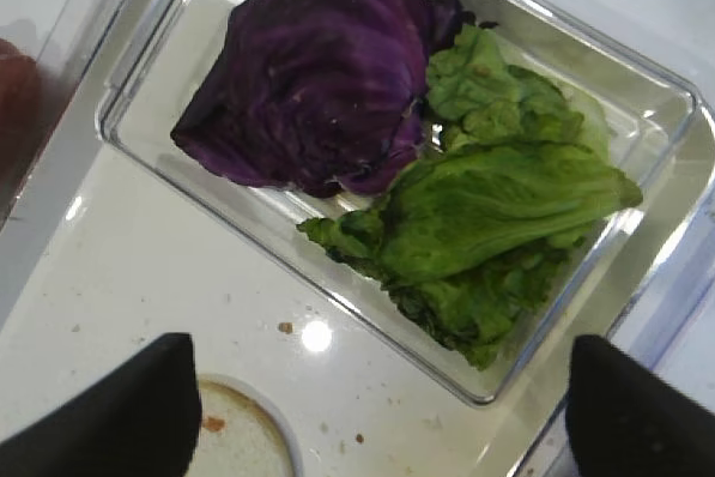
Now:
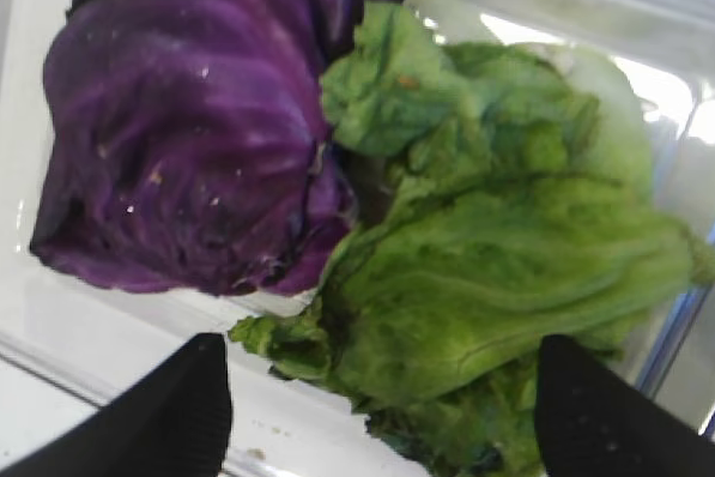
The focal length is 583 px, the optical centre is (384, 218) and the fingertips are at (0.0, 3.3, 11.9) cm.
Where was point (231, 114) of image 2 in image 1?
[364, 67]
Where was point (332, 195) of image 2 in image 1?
[412, 133]
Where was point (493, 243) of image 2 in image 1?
[510, 176]
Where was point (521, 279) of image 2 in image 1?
[523, 198]
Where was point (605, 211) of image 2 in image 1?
[580, 164]
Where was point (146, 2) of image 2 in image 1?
out of view
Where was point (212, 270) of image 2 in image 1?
[319, 164]
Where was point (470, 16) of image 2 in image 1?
[516, 53]
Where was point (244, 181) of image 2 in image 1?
[358, 112]
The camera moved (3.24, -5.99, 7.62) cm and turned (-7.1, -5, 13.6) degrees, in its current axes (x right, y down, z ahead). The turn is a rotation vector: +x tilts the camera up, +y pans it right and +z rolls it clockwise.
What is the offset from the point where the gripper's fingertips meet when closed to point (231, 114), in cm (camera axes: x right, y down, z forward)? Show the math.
Match in image 1: (364, 67)
Lens distortion: small
With the camera's turn undone = (364, 67) rotated by (7.1, 5, -13.6) degrees = (370, -9)
Shift in x = 370 - 231 = 139 px
Pixels from centre = 370 - 384 = -14 px
Depth = (focal length * move right - pixels from centre * move ahead) / shift = (583 * 3.24 - (-14) * 7.62) / 139 = (1888.92 - (-106.68)) / 139 = 1995.6 / 139 = 14.4 cm
Right of the camera = (x - centre x) * depth / focal length = (231 - 384) * 14.4 / 583 = -3.8 cm
Down from the camera = (y - centre y) * depth / focal length = (114 - 218) * 14.4 / 583 = -2.6 cm
From the fingertips = (right, down, depth) - fingertips = (-3.8, -2.6, 14.4) - (0.0, 3.3, 11.9) = (-3.8, -5.9, 2.5) cm
Is that point where the fingertips would close? no
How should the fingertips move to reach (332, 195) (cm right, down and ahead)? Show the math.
Match in image 1: (412, 133)
Lens distortion: small
With the camera's turn undone = (412, 133) rotated by (7.1, 5, -13.6) degrees = (434, 47)
Shift in y = 47 - 195 = -148 px
Pixels from centre = 47 - 218 = -171 px
Depth = (focal length * move down - pixels from centre * move ahead) / shift = (583 * (-5.99) - (-171) * 7.62) / (-148) = (-3492.17 - (-1303.02)) / (-148) = -2189.15 / (-148) = 14.8 cm
Right of the camera = (x - centre x) * depth / focal length = (332 - 384) * 14.8 / 583 = -1.3 cm
Down from the camera = (y - centre y) * depth / focal length = (195 - 218) * 14.8 / 583 = -0.6 cm
From the fingertips = (right, down, depth) - fingertips = (-1.3, -0.6, 14.8) - (0.0, 3.3, 11.9) = (-1.3, -3.9, 2.9) cm
Is that point where the fingertips would close? no
